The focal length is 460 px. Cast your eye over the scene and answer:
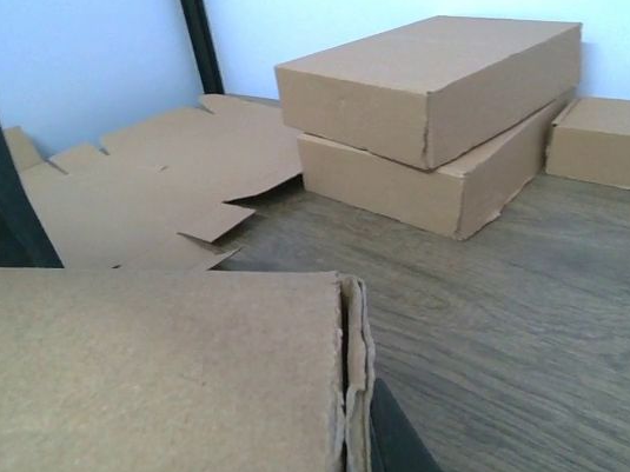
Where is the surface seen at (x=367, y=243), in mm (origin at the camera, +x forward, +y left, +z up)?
(398, -46, -6)

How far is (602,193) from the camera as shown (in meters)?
0.41

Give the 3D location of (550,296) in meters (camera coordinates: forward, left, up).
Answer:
(0.315, -0.166, -0.042)

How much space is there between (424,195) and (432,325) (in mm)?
120

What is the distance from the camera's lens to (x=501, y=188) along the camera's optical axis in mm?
400

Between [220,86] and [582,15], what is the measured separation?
612mm

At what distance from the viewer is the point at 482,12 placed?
53.8cm

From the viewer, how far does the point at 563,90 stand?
1.507 feet

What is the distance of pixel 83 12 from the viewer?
2.217ft

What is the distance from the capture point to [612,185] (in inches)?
16.54

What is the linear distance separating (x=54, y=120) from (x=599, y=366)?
73.3 centimetres

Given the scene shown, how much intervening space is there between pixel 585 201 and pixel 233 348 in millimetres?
430

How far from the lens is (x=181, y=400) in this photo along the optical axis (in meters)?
0.06

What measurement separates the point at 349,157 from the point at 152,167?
287 millimetres

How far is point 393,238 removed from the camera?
0.40 m

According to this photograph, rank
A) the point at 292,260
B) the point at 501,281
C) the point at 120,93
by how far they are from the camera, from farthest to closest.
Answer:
the point at 120,93 > the point at 292,260 > the point at 501,281

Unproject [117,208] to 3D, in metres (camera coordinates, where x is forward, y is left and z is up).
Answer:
(0.506, 0.215, 0.029)

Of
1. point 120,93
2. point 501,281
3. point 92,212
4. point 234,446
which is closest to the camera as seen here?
point 234,446

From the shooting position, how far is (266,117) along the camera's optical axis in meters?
0.69

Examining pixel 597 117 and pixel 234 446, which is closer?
pixel 234 446

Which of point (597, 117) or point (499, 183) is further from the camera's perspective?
point (597, 117)

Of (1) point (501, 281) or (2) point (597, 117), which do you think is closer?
(1) point (501, 281)

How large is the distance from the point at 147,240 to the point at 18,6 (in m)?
0.42
